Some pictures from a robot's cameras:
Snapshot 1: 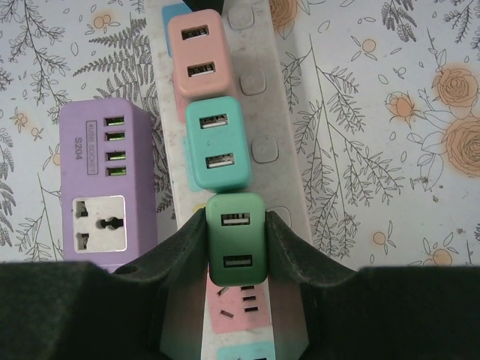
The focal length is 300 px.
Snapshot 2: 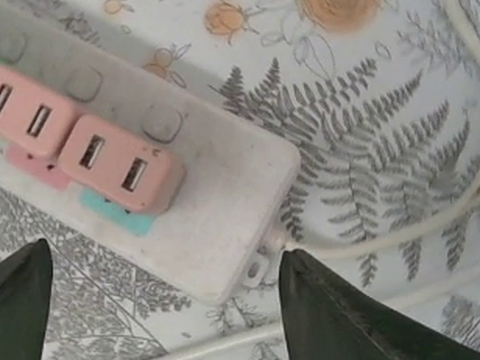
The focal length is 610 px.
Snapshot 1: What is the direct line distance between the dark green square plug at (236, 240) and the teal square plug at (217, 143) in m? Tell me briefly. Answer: Best guess: 0.043 m.
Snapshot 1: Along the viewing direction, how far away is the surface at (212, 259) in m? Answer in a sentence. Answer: That's 0.123 m.
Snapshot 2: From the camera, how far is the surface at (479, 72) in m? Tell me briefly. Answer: 0.296 m from the camera.
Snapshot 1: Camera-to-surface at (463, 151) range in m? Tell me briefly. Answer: 0.196 m.
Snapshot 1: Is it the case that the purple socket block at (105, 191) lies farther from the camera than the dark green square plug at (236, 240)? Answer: yes
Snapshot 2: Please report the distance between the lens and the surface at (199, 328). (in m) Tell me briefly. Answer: 0.287 m, roughly.
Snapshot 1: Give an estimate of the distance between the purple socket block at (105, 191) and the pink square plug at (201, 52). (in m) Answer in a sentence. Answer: My estimate is 0.103 m.
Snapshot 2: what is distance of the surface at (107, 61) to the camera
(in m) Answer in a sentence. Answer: That's 0.274 m.
